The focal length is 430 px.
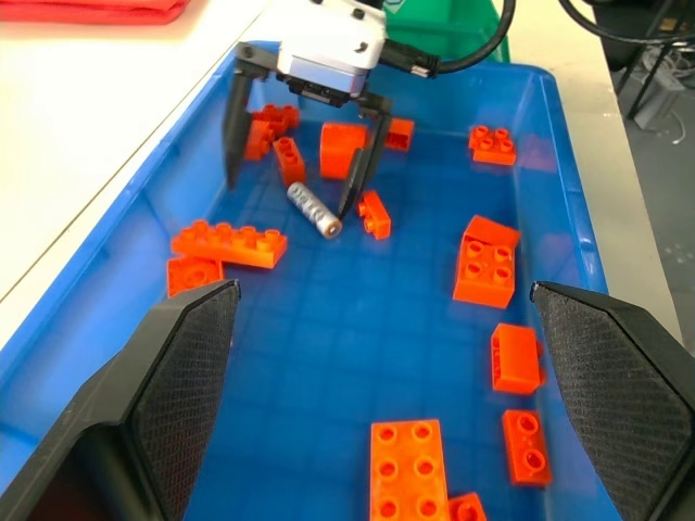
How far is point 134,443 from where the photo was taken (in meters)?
0.06

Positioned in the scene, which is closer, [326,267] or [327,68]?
[327,68]

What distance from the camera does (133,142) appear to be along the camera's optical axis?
34.6 cm

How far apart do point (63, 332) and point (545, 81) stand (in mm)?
296

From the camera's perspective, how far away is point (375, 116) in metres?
0.25

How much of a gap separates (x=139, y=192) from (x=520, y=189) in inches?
8.88

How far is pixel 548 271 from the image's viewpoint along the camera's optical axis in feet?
0.69

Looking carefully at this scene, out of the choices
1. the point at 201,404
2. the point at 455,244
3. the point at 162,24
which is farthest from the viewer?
the point at 162,24

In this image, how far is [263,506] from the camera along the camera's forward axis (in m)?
0.18

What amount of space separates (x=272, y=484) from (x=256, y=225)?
0.15 metres

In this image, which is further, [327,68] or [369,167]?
[369,167]

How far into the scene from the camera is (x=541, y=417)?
189mm

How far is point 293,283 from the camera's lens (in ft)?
0.80

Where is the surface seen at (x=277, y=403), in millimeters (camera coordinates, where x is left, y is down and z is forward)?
(33, 67, 203)

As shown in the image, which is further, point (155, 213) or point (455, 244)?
point (455, 244)

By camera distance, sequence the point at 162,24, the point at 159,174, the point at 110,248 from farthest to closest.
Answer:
the point at 162,24 → the point at 159,174 → the point at 110,248

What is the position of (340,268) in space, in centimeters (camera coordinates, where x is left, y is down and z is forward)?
(0.4, 0.3, 24.9)

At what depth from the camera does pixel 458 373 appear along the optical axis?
20.9cm

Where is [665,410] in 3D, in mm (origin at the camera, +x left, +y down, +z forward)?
(-45, 21, 61)

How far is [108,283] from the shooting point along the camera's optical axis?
7.67 inches

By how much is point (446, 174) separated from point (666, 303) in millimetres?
150

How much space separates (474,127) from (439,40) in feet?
0.23

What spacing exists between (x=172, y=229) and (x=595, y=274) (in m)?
0.21
